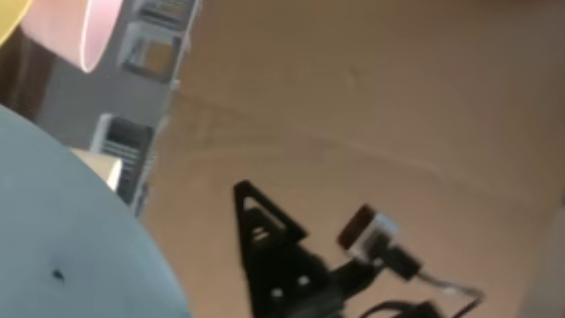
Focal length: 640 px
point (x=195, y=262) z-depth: 107.6 centimeters
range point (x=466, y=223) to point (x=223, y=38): 52.6 centimeters
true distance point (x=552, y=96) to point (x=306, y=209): 45.9 centimeters
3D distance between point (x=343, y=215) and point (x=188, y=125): 30.7 centimeters
